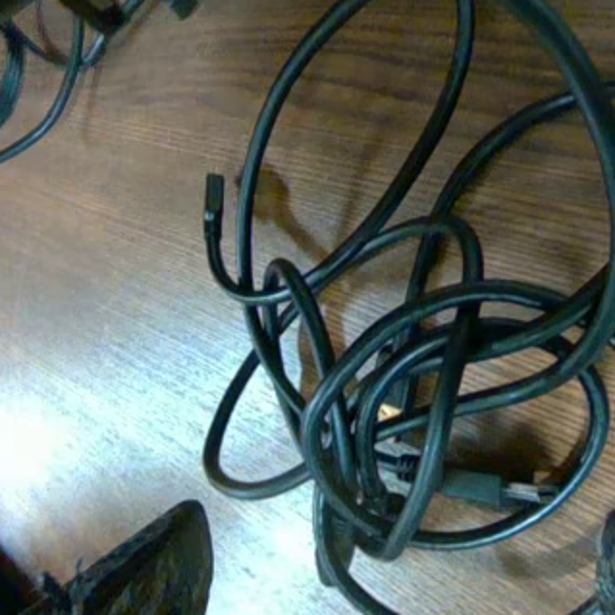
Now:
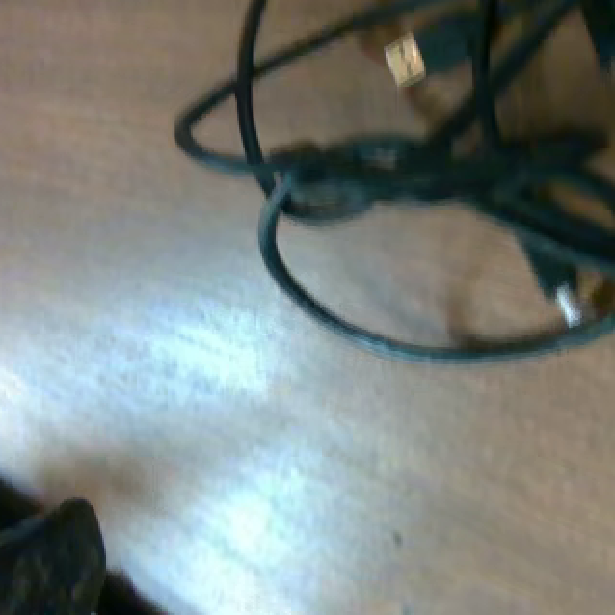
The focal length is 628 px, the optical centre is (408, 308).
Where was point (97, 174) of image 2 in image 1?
[116, 271]
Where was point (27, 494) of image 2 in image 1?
[25, 572]
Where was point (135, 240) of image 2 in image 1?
[146, 342]
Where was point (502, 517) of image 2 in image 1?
out of view
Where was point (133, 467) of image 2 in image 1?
hidden
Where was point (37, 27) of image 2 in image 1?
[76, 122]
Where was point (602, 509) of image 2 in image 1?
out of view
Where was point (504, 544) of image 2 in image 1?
out of view
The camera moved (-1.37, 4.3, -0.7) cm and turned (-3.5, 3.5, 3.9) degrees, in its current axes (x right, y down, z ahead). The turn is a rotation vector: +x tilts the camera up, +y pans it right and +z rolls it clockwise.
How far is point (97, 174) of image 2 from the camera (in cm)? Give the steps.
In image 1: (116, 271)
Lens distortion: small
Corrected for the turn = (116, 271) rotated by (3.5, -3.5, -3.9) degrees = (63, 253)
Disparity in y = 253 - 174 = 79 px
Pixels from centre = 253 - 308 = -55 px
Depth = (focal length * move down - pixels from centre * move ahead) / disparity = (628 * 4.3 - (-55) * (-0.7)) / 79 = (2700.4 - 38.5) / 79 = 2661.9 / 79 = 33.7 cm
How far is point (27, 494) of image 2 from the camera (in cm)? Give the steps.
In image 1: (25, 572)
Lens distortion: small
Corrected for the turn = (25, 572) rotated by (3.5, -3.5, -3.9) degrees = (-1, 564)
Disparity in y = 564 - 494 = 70 px
Pixels from centre = 564 - 308 = 256 px
Depth = (focal length * move down - pixels from centre * move ahead) / disparity = (628 * 4.3 - 256 * (-0.7)) / 70 = (2700.4 - (-179.2)) / 70 = 2879.6 / 70 = 41.1 cm
